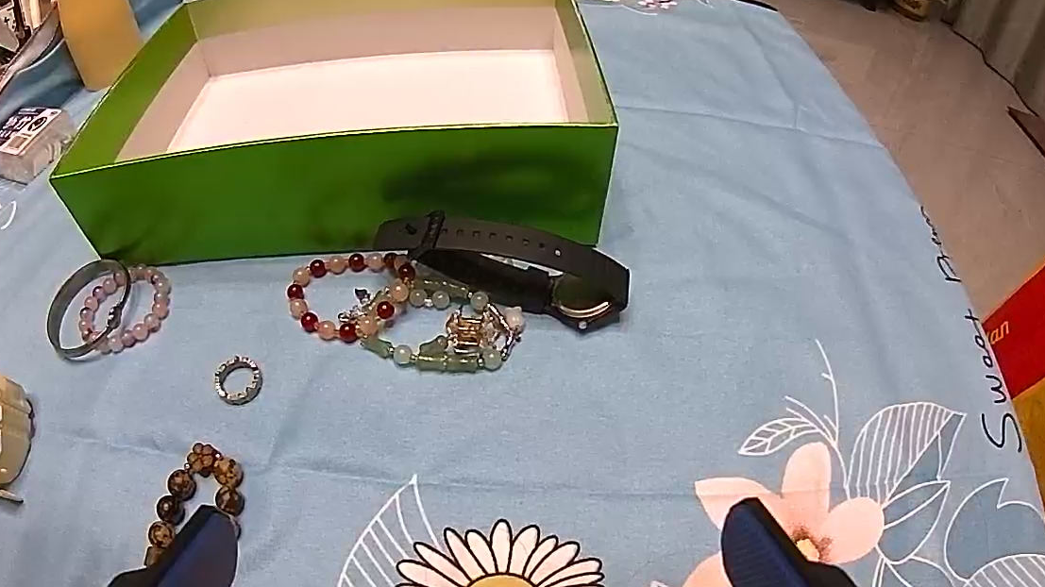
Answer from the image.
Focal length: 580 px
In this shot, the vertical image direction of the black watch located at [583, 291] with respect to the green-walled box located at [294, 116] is down.
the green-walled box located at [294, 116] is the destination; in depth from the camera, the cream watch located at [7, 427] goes farther
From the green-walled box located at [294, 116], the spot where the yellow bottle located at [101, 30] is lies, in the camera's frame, 21 centimetres to the left, 12 centimetres up and 2 centimetres forward.
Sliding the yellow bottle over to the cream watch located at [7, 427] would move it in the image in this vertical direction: down.
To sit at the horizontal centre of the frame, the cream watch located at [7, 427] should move right.
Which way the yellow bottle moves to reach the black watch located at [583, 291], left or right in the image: right.
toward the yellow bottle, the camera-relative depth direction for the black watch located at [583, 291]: farther
